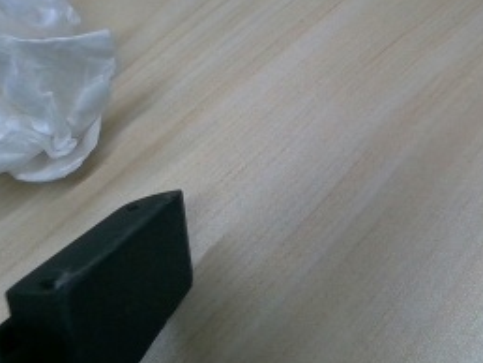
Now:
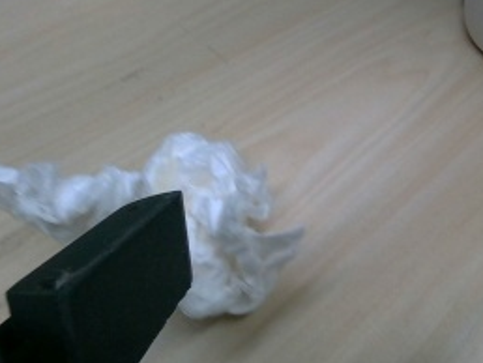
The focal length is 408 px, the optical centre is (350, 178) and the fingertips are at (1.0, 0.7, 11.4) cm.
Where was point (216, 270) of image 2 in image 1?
out of view
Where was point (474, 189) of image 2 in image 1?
[395, 14]
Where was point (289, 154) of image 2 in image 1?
out of view
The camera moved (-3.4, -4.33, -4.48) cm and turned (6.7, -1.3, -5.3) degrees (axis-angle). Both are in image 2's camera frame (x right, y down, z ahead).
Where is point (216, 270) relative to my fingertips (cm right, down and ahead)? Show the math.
In image 1: out of view, so can't triangulate
Estimated depth ~ 13.7 cm
Right of the camera = (x - centre x) * depth / focal length = (216 - 350) * 13.7 / 408 = -4.5 cm
Down from the camera = (y - centre y) * depth / focal length = (270 - 178) * 13.7 / 408 = 3.1 cm
Offset = (right, down, depth) - fingertips = (-4.5, 3.1, 13.7) - (1.0, 0.7, 11.4) = (-5.5, 2.4, 2.3) cm
Would the fingertips close on that exact spot? no
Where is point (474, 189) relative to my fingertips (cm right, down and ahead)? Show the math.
In image 1: (395, 14)
Lens distortion: small
Corrected for the turn = (395, 14) rotated by (-6.7, 1.3, 5.3) degrees = (415, 72)
Shift in y = 72 - 189 = -117 px
Pixels from centre = 72 - 178 = -106 px
Depth = (focal length * move down - pixels from centre * move ahead) / shift = (408 * (-4.33) - (-106) * (-4.48)) / (-117) = (-1766.64 - 474.88) / (-117) = -2241.52 / (-117) = 19.2 cm
Right of the camera = (x - centre x) * depth / focal length = (474 - 350) * 19.2 / 408 = 5.8 cm
Down from the camera = (y - centre y) * depth / focal length = (189 - 178) * 19.2 / 408 = 0.5 cm
Offset = (right, down, depth) - fingertips = (5.8, 0.5, 19.2) - (1.0, 0.7, 11.4) = (4.8, -0.2, 7.8) cm
Would the fingertips close on that exact spot? no
